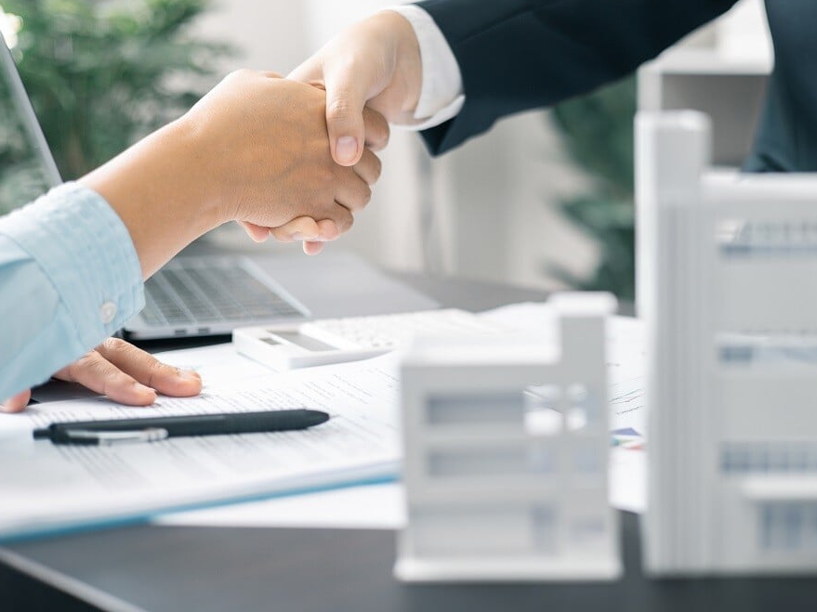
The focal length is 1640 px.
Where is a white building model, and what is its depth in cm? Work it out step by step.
Location: (749, 359)
Endpoints: (702, 115), (766, 570)
Span in the image = sqrt((766 - 702)^2 + (570 - 115)^2) = 459 px
Actual span ≈ 16.9 cm
Distance = focal length * actual span / span in the image = 1640 * 16.9 / 459 = 60.4 cm
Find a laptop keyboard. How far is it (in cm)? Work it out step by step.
Location: (211, 294)
Endpoints: (145, 292), (300, 311)
Span in the image = sqrt((300 - 145)^2 + (311 - 292)^2) = 156 px
Actual span ≈ 10.2 cm
Distance = focal length * actual span / span in the image = 1640 * 10.2 / 156 = 107.2 cm
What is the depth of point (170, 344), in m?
0.951
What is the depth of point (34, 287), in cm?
71.2
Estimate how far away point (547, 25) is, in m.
1.057
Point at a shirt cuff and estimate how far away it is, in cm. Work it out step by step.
Location: (81, 258)
Endpoints: (41, 198), (123, 322)
Span in the image = sqrt((123 - 41)^2 + (322 - 198)^2) = 149 px
Actual span ≈ 6.6 cm
Distance = focal length * actual span / span in the image = 1640 * 6.6 / 149 = 72.6 cm
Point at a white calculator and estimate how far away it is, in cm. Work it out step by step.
Location: (351, 337)
Endpoints: (236, 348), (501, 328)
Span in the image = sqrt((501 - 236)^2 + (348 - 328)^2) = 266 px
Actual span ≈ 15.2 cm
Distance = focal length * actual span / span in the image = 1640 * 15.2 / 266 = 93.7 cm
